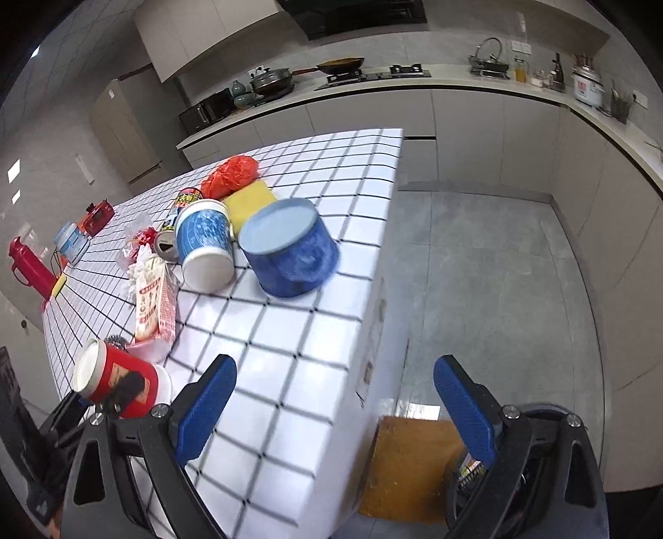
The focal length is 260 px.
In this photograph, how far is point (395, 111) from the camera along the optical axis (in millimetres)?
1192

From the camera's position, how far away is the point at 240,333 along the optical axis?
0.20 meters

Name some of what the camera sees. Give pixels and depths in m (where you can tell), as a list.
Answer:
- yellow sponge [248, 203]: 0.289 m
- trash bin [455, 492]

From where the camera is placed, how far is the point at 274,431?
0.482 ft

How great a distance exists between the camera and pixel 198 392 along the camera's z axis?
8.0cm

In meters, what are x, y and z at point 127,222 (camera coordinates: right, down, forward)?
(-0.618, -0.189, 0.556)

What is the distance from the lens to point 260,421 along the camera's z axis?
0.500 feet

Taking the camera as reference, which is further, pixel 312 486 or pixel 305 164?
pixel 305 164

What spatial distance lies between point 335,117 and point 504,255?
4.181 ft

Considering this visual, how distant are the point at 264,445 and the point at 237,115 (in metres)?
2.08

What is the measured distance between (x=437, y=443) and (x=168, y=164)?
8.619 feet

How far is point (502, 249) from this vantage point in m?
1.17

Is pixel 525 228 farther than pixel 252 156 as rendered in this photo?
Yes

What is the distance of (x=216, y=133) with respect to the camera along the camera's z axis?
1585mm

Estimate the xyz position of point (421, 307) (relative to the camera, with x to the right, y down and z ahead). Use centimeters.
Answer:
(40.1, 10.2, 112.0)

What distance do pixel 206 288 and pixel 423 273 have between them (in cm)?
115.1

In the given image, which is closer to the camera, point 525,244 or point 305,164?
point 305,164

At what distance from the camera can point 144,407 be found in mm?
156
